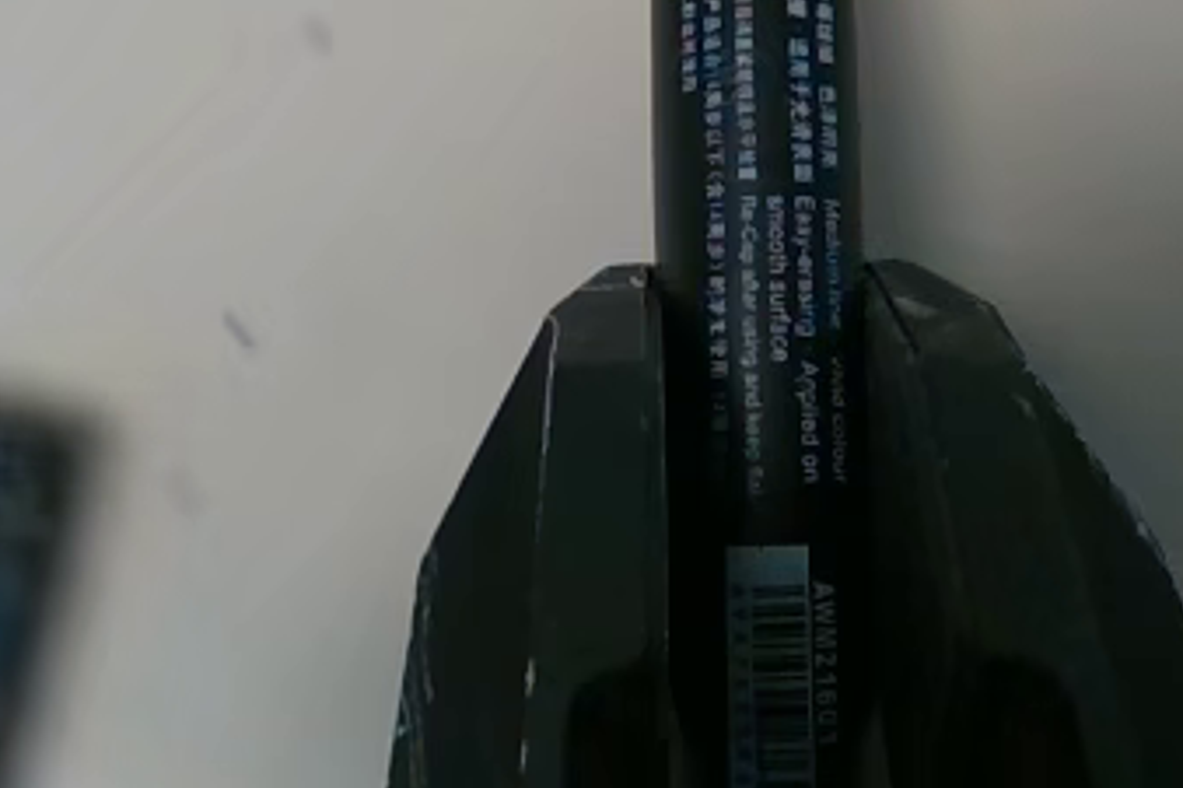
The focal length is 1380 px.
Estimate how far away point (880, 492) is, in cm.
10.5
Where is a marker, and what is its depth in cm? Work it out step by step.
Location: (757, 208)
Endpoints: (656, 229), (859, 226)
Size in pixels = √((859 − 656)² + (229 − 226)²) = 203 px
True size ≈ 1.7 cm
Depth = focal length × true size / size in pixels = 1380 × 1.7 / 203 = 11.6 cm
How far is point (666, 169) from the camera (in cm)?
11.8
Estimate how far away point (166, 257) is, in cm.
14.3
